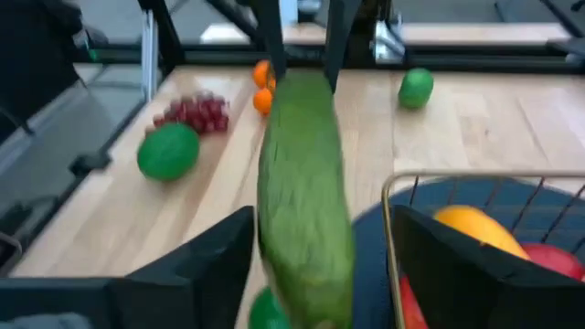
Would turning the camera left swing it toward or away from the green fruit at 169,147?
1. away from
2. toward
2.
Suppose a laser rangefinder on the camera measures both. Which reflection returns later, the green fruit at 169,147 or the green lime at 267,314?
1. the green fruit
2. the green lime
1.
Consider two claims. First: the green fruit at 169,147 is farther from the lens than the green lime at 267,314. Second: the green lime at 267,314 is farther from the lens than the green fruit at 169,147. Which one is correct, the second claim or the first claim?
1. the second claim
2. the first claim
2.
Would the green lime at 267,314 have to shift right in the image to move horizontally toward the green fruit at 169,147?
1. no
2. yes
1.
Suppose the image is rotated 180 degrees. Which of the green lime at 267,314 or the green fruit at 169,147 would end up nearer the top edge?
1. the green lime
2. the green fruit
1.
